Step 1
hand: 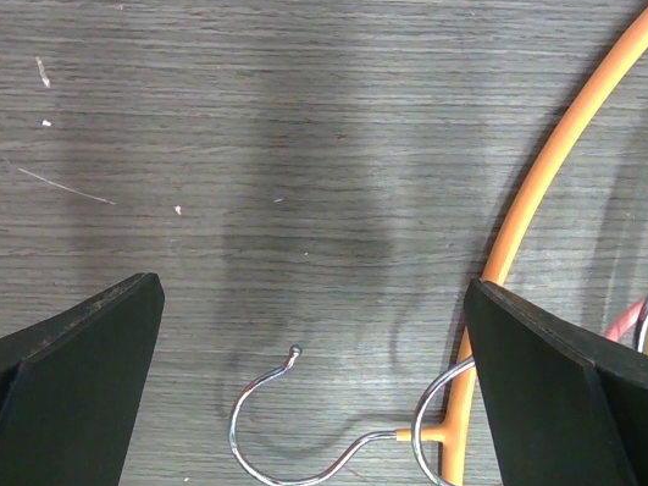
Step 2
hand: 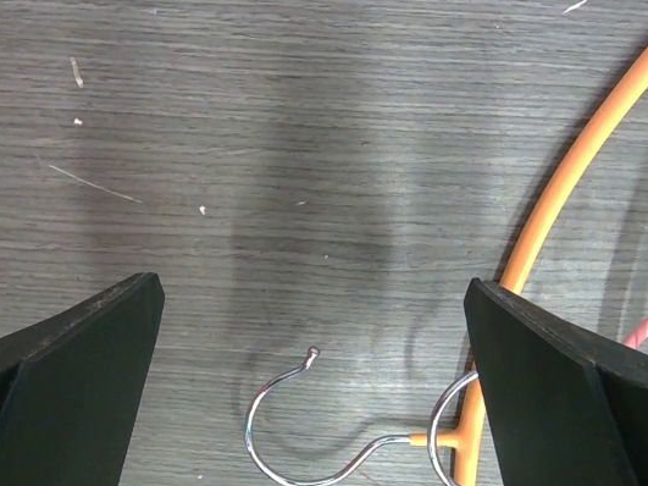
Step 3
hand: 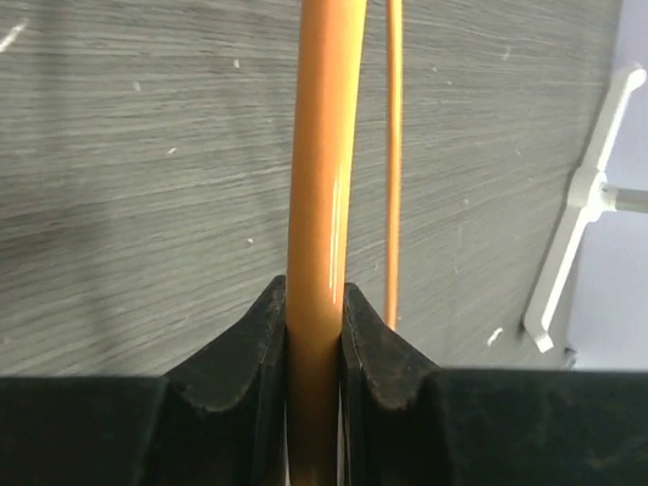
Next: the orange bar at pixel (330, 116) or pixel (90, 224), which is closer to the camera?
the orange bar at pixel (330, 116)
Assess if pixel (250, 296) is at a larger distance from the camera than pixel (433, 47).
no
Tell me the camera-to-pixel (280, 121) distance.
217 mm
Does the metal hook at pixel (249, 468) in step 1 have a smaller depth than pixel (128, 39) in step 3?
no
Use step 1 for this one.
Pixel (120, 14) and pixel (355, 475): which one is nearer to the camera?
pixel (120, 14)
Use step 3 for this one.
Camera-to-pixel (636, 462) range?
32 mm
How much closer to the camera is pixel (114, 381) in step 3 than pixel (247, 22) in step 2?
150 mm
